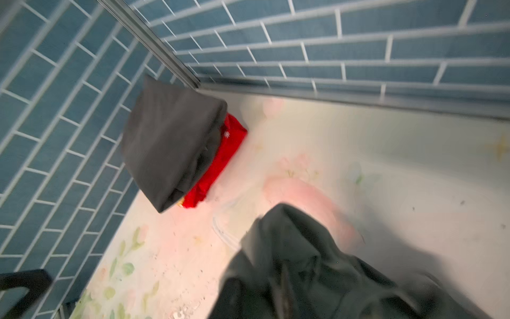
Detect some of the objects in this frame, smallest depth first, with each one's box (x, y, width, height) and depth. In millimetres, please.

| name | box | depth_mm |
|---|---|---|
| folded gray cloth | [120, 76, 107, 137] | 338 |
| red folded cloth | [182, 114, 65, 94] | 381 |

